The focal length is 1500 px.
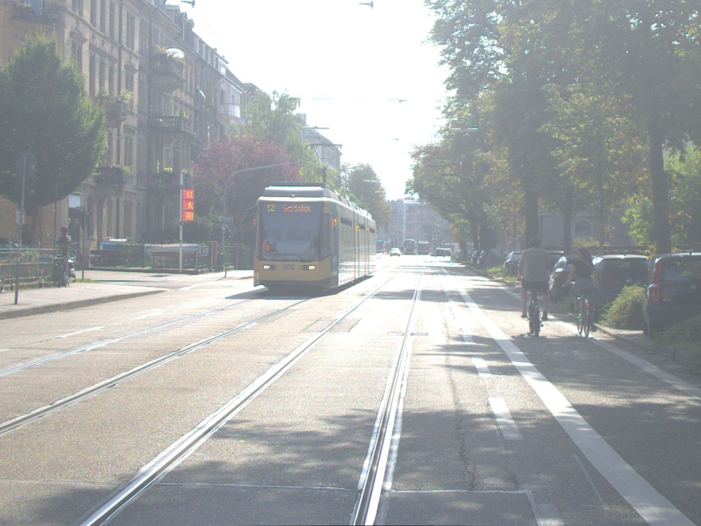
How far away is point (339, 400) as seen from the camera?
1498cm

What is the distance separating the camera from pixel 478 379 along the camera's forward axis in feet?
57.5

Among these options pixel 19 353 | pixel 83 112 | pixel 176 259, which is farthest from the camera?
pixel 176 259

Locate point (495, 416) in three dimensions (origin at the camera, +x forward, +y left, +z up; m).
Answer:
(13.84, -1.34, -1.40)

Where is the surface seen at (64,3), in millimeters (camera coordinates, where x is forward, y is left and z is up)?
(70701, 13482, 12134)

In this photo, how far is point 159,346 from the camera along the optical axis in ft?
72.8

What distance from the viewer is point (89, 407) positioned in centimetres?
1408

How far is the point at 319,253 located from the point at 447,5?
1888 cm

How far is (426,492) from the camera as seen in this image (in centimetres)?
958

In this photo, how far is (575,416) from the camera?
13.9m

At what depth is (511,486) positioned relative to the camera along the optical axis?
9.86 m

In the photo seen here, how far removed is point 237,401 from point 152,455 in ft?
12.9

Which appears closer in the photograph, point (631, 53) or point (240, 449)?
point (240, 449)

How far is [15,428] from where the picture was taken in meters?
12.5

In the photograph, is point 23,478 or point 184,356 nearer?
point 23,478

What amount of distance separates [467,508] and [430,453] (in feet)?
8.13

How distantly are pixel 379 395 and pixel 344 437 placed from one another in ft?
11.2

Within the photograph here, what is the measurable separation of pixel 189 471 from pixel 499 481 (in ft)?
6.93

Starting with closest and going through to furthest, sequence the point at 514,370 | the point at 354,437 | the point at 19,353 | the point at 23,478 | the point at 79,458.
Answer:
the point at 23,478 < the point at 79,458 < the point at 354,437 < the point at 514,370 < the point at 19,353

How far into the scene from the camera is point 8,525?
26.6 feet

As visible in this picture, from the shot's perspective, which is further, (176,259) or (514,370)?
(176,259)

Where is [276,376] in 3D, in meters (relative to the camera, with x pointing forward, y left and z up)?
(17.82, 0.88, -1.33)

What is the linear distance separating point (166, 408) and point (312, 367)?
526 cm
